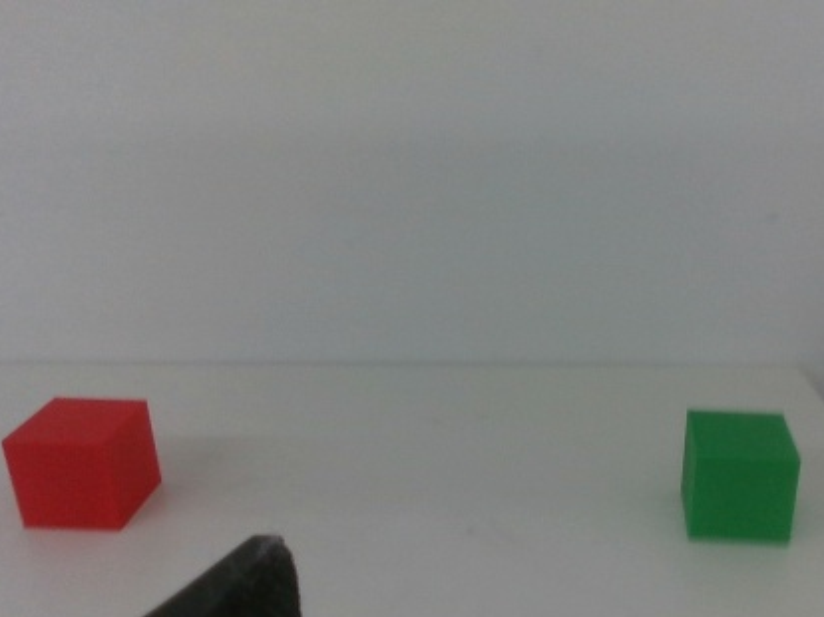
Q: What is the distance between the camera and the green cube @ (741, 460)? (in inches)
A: That's 16.9 in.
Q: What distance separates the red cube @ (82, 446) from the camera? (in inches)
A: 17.3 in from the camera.
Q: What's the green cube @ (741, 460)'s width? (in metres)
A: roughly 0.054 m
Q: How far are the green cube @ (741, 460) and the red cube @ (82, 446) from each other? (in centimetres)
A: Roughly 31.9 cm.
